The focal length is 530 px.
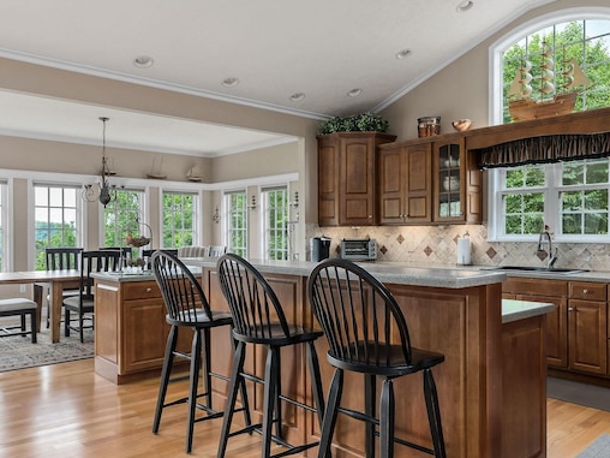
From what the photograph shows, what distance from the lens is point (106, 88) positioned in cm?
492

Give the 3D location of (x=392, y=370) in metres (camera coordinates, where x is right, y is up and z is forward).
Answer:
(0.33, -0.54, 1.97)

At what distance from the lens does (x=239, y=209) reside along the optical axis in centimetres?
924

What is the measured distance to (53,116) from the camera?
22.1 feet

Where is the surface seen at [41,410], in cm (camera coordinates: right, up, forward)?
(-185, -127, 374)

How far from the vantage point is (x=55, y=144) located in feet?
26.3

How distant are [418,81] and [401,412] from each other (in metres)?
4.53

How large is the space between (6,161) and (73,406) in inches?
199

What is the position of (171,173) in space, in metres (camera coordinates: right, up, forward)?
(-2.34, 0.96, 9.32)

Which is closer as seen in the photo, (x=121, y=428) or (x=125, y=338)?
(x=121, y=428)

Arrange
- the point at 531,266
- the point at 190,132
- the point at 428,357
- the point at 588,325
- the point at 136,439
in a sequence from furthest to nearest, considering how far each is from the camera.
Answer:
the point at 190,132 → the point at 531,266 → the point at 588,325 → the point at 136,439 → the point at 428,357

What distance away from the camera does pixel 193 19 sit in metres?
4.35

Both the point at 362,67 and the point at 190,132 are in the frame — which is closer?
the point at 362,67

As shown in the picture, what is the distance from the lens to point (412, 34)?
5090 millimetres

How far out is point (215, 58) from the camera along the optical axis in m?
4.97

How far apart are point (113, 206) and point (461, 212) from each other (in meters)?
5.77

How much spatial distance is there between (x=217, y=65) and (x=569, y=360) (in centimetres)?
403

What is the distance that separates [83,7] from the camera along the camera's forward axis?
397 cm

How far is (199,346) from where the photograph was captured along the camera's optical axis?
3165 millimetres

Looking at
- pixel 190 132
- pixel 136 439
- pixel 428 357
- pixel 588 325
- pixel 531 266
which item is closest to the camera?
pixel 428 357

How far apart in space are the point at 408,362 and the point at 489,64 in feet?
14.3

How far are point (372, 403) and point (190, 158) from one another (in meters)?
7.87

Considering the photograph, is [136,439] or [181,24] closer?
[136,439]
